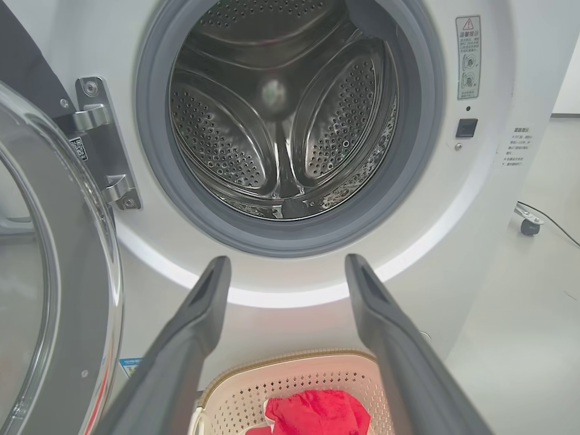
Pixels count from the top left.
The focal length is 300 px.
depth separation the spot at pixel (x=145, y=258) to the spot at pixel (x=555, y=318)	317 mm
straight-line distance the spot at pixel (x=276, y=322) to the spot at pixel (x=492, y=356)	466 mm
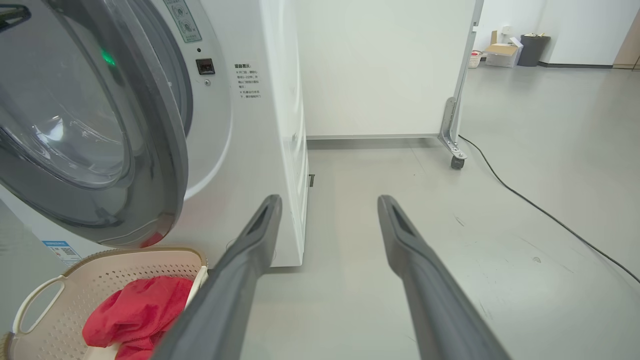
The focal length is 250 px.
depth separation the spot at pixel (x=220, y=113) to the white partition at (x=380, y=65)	508 mm
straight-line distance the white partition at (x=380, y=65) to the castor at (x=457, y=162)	456 mm
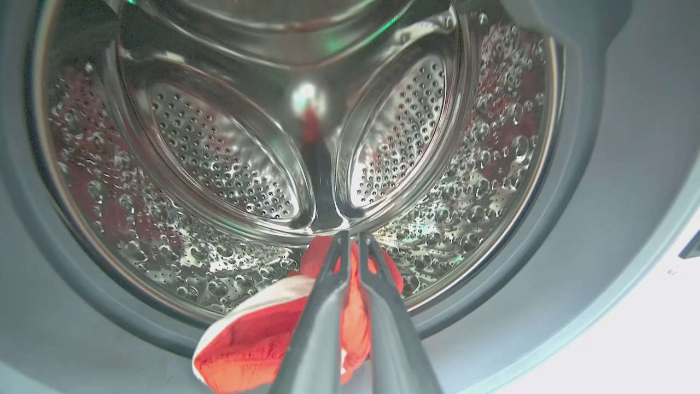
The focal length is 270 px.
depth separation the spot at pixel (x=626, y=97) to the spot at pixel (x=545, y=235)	55 mm
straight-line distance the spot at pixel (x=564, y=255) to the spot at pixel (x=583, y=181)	42 mm
